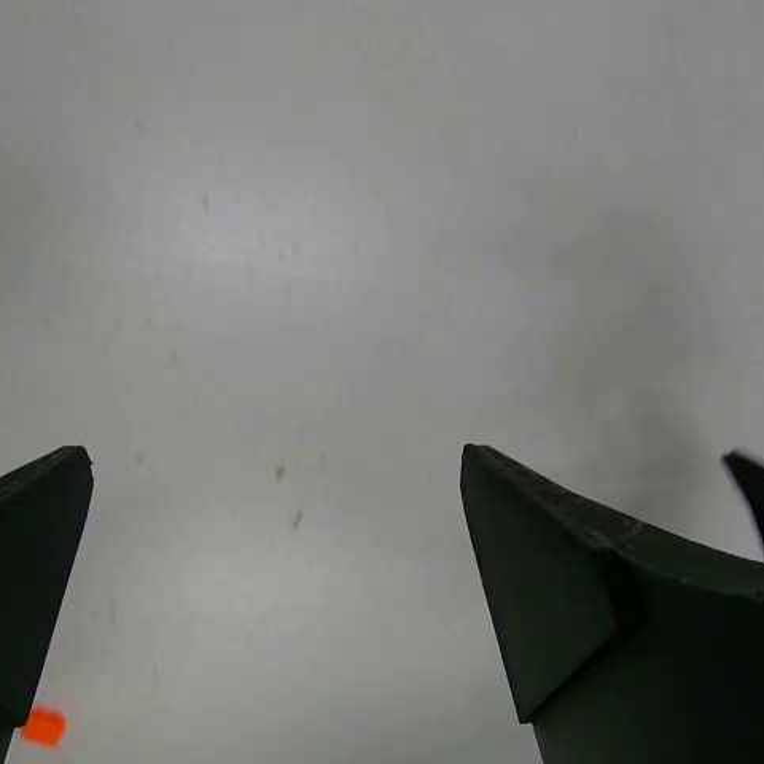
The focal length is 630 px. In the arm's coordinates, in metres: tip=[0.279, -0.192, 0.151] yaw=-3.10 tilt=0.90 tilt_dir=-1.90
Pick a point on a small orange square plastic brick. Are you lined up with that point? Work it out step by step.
Small orange square plastic brick: pixel (45, 728)
Going straight down, the gripper lands at: (149, 406)
Error right in the image ≈ -0.050 m
Error up in the image ≈ -0.140 m
Image right, in the arm's axes = (cos(yaw), sin(yaw)) = (cos(-3.10), sin(-3.10)) = (-0.999, -0.042)
Image up, in the arm's axes = (-sin(yaw), cos(yaw)) = (0.042, -0.999)
Move = error right × image right + error up × image up = -0.050 × (-0.999, -0.042) + (-0.140) × (0.042, -0.999) = (0.044, 0.142) m
Goal = tip + move = (0.279, -0.192) + (0.044, 0.142) = (0.323, -0.050) m
Length of the move = √(0.044² + 0.142²) = 0.149 m
Lined up (within 0.02 m)? 0.149 ≥ 0.02, so no
